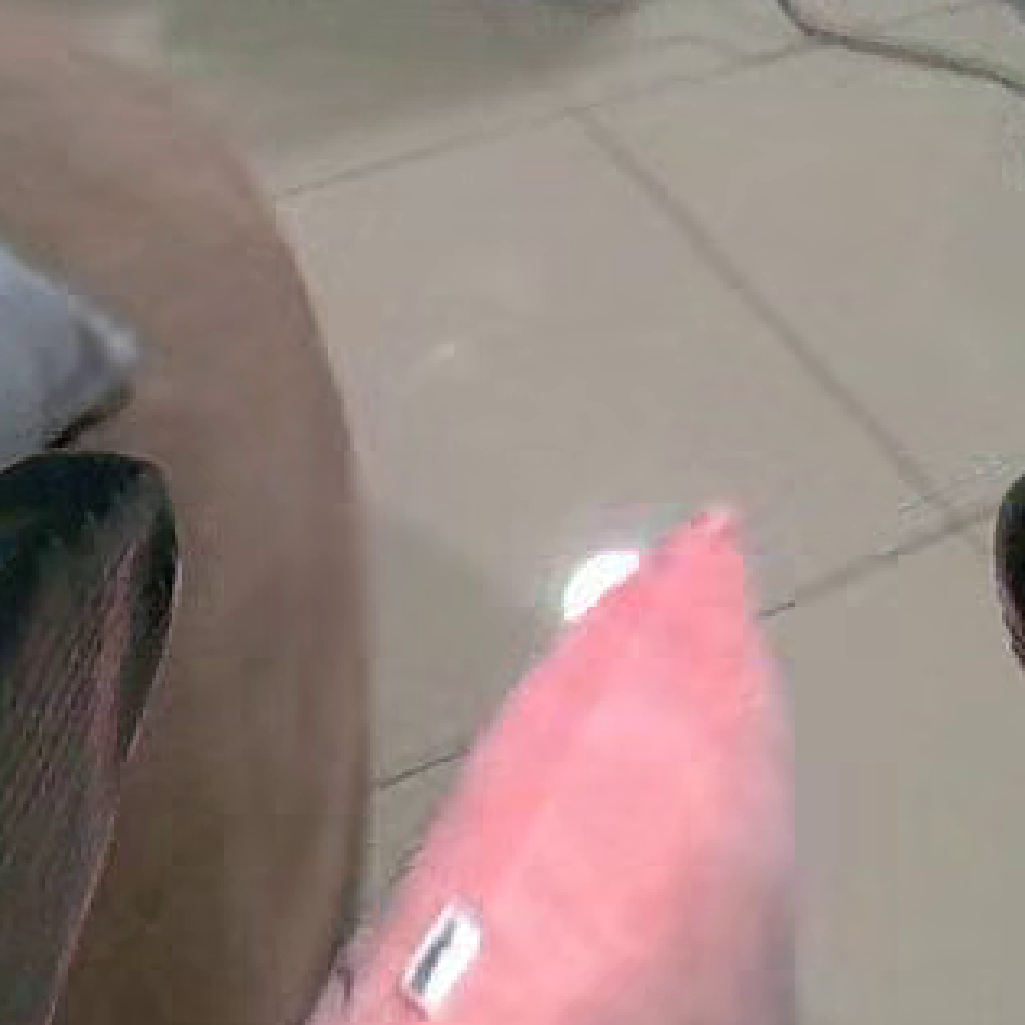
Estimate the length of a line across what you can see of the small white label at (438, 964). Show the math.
True size ≈ 3.1 cm
Endpoints: (414, 1004), (471, 913)
Apparent size = sqrt((471 - 414)^2 + (1004 - 913)^2) = 107 px
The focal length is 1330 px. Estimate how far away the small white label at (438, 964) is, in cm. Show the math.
Distance from the camera = focal length * true size / apparent size = 1330 * 3.1 / 107 = 38.5 cm
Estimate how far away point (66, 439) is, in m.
0.46
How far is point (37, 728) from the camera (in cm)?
7.6
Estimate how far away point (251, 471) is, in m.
0.49
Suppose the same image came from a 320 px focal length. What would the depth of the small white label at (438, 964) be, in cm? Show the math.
Distance from the camera = focal length * true size / apparent size = 320 * 3.1 / 107 = 9.3 cm
